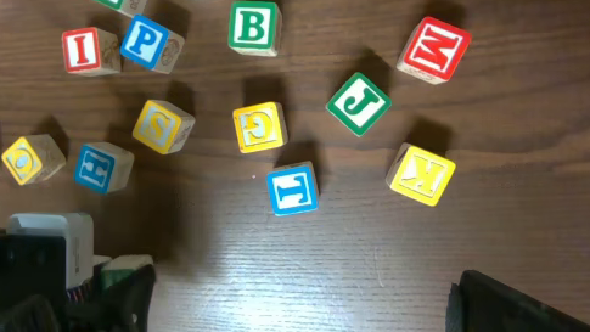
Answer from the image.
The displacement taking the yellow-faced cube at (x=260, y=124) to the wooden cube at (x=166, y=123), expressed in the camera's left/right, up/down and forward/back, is 67mm left, 3mm up and 16mm forward.
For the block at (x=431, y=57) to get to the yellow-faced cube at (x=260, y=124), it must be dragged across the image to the left.
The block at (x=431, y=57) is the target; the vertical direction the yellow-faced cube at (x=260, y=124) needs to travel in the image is up.
